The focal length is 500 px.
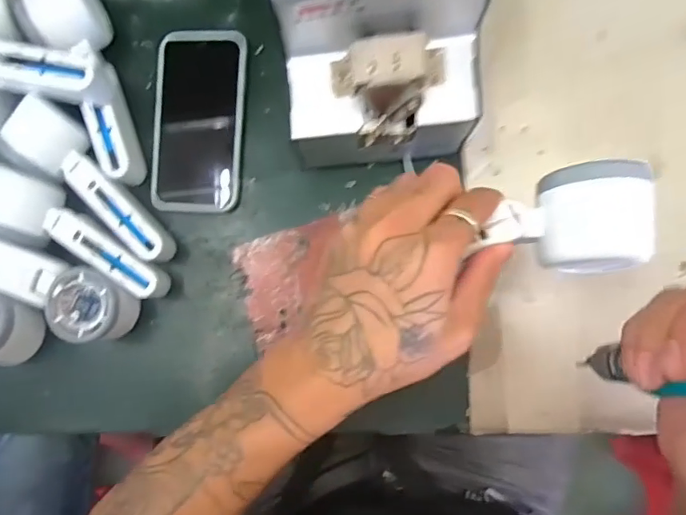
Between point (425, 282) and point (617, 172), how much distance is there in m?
0.138

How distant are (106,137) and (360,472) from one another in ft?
1.358

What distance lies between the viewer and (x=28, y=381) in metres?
0.414

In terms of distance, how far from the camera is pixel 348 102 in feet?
1.177

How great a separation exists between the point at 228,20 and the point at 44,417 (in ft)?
1.304

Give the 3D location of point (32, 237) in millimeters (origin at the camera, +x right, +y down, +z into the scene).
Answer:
(-252, -15, 384)

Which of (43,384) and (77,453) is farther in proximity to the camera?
(77,453)

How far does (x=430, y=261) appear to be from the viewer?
9.75 inches

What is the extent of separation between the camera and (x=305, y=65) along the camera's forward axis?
355mm

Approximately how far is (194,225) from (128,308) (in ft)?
0.294

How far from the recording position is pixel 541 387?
0.409 metres

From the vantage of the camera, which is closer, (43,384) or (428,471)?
(43,384)

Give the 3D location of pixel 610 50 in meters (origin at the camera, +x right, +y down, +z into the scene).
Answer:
(0.207, -0.158, 0.443)

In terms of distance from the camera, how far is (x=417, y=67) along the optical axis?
33.0cm

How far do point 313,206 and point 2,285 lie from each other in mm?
284

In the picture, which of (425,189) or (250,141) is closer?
(425,189)

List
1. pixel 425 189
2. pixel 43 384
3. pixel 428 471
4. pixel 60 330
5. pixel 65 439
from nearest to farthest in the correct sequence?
pixel 425 189 < pixel 60 330 < pixel 43 384 < pixel 428 471 < pixel 65 439

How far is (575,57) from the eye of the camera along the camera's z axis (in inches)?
17.37

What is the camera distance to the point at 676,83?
43.8 centimetres

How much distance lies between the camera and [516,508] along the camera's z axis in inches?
20.60

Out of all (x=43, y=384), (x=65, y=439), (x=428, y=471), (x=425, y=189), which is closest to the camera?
(x=425, y=189)

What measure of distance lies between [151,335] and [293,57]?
0.841 feet

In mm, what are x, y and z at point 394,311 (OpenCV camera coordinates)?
(24, 28, 250)
